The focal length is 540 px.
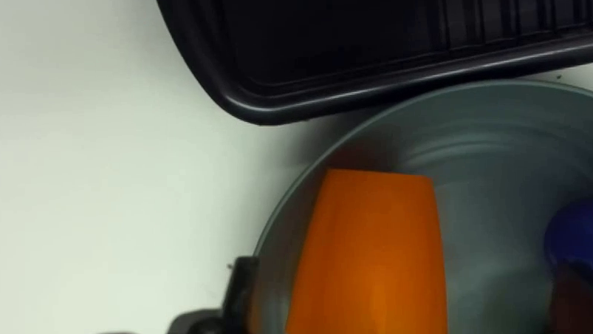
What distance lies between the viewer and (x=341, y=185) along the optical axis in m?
0.243

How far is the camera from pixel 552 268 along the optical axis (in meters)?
0.277

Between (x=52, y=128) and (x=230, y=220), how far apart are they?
0.103 metres

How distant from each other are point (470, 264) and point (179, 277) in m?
0.162

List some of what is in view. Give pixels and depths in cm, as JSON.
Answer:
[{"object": "grey plate", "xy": [504, 159], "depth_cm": 28.0}, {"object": "orange cup", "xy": [374, 264], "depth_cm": 22.8}, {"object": "black tray", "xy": [326, 98], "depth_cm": 25.2}]

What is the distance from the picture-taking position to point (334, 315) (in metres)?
0.226

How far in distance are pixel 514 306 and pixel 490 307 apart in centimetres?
1.3

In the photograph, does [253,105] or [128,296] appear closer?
[253,105]

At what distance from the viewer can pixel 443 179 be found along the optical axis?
0.929 feet

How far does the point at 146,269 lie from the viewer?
30.0cm

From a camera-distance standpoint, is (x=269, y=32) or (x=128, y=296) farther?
(x=128, y=296)

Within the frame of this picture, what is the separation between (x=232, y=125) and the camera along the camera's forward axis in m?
0.283

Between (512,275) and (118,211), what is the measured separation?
21.9 centimetres

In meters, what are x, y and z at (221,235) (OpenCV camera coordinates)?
(-0.041, 0.038, 0.296)

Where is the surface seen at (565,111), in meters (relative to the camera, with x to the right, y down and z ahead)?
(0.126, -0.026, 0.256)

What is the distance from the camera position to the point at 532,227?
0.292 m

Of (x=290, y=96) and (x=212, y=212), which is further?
(x=212, y=212)

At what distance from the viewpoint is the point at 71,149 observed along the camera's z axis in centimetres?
28.6
